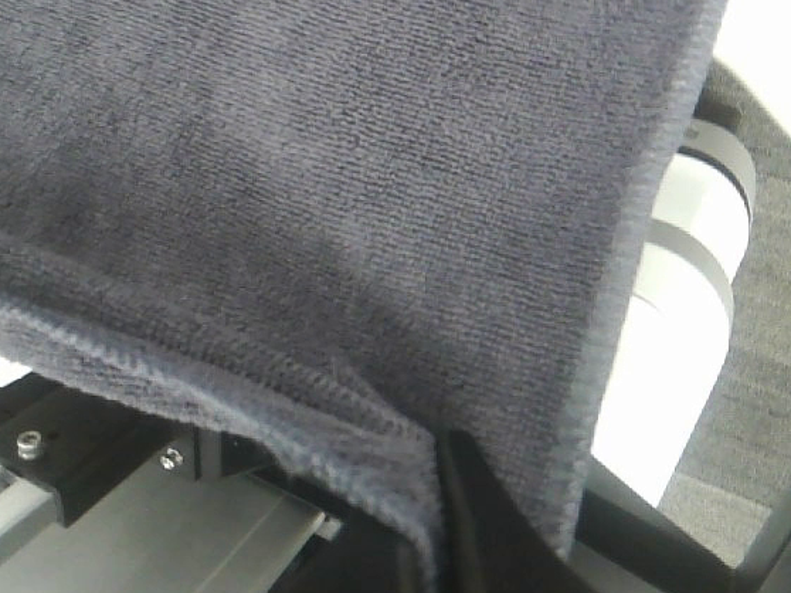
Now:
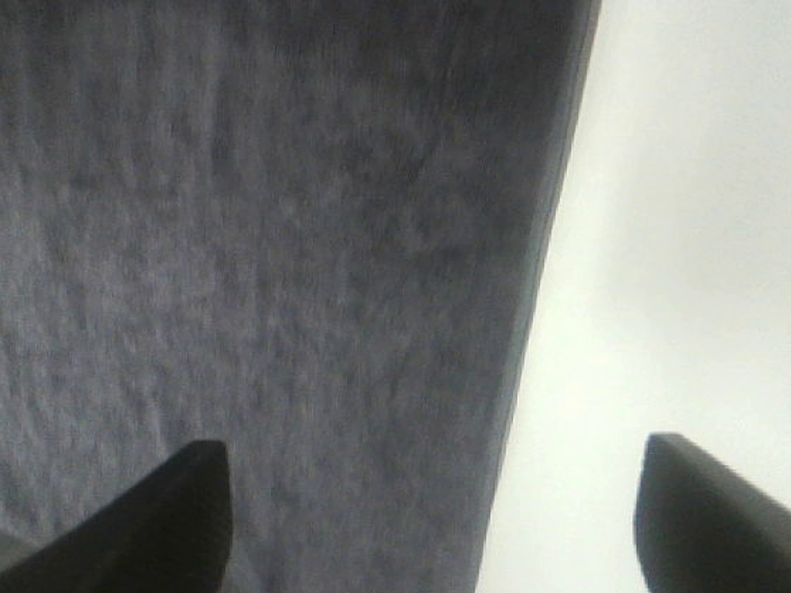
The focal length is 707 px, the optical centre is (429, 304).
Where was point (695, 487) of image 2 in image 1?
on the gripper
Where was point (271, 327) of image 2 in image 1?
out of view
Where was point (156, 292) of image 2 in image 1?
out of view
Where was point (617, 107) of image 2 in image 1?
out of view
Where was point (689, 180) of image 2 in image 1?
out of view
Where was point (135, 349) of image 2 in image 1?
out of view
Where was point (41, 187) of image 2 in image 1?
out of view
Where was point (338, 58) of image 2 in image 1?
out of view
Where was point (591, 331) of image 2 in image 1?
out of view
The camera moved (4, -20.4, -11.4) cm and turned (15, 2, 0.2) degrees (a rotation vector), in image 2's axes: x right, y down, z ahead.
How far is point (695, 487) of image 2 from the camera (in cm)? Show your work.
Same point in image 1: it moves with the camera, so can't triangulate
Depth ≈ 9.9 cm
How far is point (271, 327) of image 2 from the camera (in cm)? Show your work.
Same point in image 1: out of view, so can't triangulate
Depth ≈ 31.2 cm
